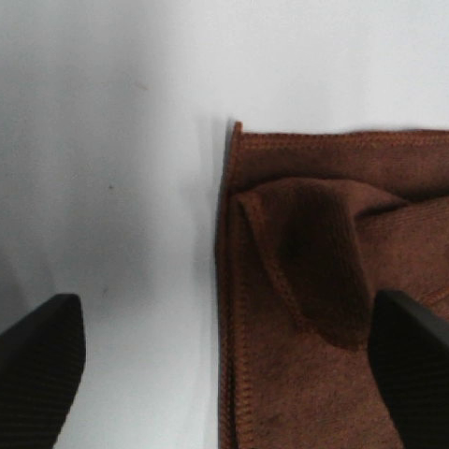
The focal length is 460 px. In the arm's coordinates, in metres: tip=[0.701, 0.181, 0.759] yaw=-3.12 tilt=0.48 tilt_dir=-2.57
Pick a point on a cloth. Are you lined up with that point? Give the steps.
Cloth: at (331, 220)
Spot straight below the gripper: (182, 288)
Error right in the image ≈ 0.042 m
Error up in the image ≈ 0.024 m
Image right, in the arm's axes = (cos(yaw), sin(yaw)) = (cos(-3.12), sin(-3.12)) = (-1.000, -0.022)
Image up, in the arm's axes = (-sin(yaw), cos(yaw)) = (0.022, -1.000)
Move = error right × image right + error up × image up = 0.042 × (-1.000, -0.022) + 0.024 × (0.022, -1.000) = (-0.041, -0.025) m
Goal = tip + move = (0.701, 0.181) + (-0.041, -0.025) = (0.660, 0.156) m
Length of the move = √((-0.041)² + (-0.025)²) = 0.048 m
Lined up (within 0.02 m)? 0.048 ≥ 0.02, so no
